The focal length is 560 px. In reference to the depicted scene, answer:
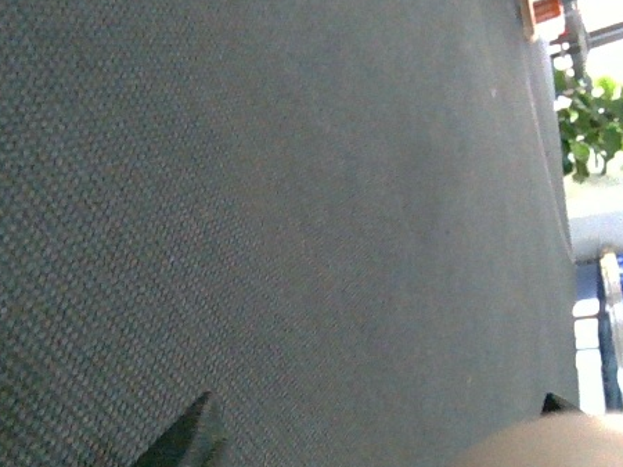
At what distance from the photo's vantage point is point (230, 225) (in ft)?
0.518

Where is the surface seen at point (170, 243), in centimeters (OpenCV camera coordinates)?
(-3.4, 0.2, 13.6)

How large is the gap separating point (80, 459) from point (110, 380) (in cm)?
1.6

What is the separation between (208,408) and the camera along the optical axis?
9.6 cm

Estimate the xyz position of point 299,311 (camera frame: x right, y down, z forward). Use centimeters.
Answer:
(-0.4, 2.6, 18.2)

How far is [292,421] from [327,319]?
4.3 cm

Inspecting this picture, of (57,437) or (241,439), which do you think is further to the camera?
(241,439)

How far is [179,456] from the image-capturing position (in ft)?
0.260

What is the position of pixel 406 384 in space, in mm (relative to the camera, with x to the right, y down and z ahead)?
(44, 70, 251)

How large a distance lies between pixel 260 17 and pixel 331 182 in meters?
0.064

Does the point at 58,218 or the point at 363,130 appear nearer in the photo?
the point at 58,218

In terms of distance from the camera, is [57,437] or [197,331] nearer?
[57,437]

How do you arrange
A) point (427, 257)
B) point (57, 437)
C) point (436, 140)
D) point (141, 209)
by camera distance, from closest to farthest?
point (57, 437) < point (141, 209) < point (427, 257) < point (436, 140)

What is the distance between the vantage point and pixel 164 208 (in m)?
0.137

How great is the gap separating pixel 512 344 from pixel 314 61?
361 mm

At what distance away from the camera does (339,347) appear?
0.659 ft

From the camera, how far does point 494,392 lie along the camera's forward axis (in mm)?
403

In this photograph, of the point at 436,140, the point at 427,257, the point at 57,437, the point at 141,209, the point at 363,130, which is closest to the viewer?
the point at 57,437

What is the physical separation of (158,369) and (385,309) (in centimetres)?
13.9

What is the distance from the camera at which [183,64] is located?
0.505 feet

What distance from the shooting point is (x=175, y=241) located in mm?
137

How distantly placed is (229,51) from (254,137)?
0.087 ft

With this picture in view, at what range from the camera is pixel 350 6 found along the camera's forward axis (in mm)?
282
